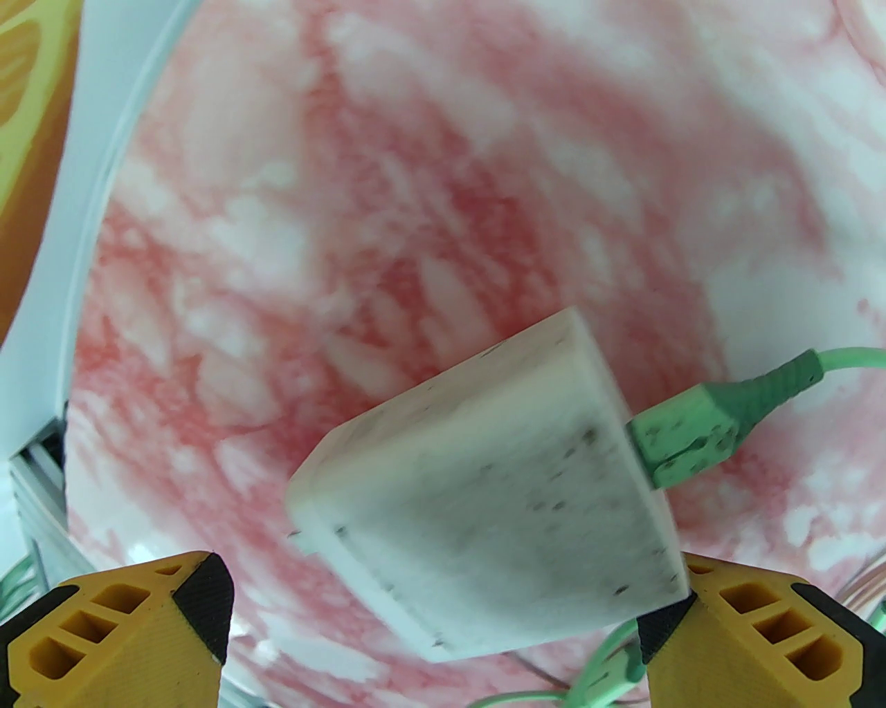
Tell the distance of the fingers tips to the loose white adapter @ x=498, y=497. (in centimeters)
4.2
